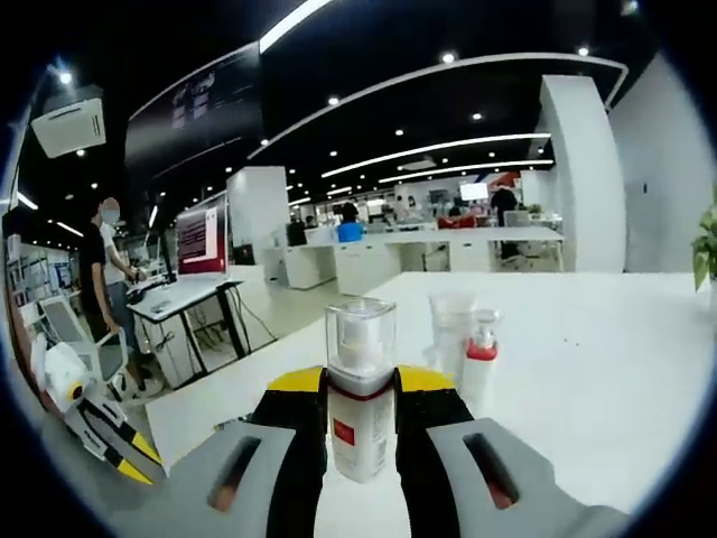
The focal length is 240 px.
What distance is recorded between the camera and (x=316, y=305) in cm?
311.2

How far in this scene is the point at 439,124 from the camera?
3.673 metres

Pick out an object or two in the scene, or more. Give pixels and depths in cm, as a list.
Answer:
- pump bottle [361,387]: 9.5 cm

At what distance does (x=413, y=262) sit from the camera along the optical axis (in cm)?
349.0

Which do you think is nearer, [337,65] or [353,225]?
[337,65]

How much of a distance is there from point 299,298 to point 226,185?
341.2cm

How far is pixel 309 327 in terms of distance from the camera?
66.5 centimetres

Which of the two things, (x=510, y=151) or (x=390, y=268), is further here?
(x=510, y=151)

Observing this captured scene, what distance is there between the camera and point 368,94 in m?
2.692

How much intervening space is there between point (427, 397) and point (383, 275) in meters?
2.882

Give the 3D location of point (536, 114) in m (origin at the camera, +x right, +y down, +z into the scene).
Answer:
(3.072, -2.629, 2.647)

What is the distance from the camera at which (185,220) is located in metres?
0.642

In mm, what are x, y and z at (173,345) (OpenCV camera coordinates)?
(-1410, 609, 1293)

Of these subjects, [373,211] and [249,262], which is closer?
[249,262]

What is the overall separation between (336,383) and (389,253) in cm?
281.4

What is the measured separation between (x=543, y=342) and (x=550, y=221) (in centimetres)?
464.6

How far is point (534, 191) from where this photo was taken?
4316 millimetres

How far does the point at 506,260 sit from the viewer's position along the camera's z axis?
11.797 feet
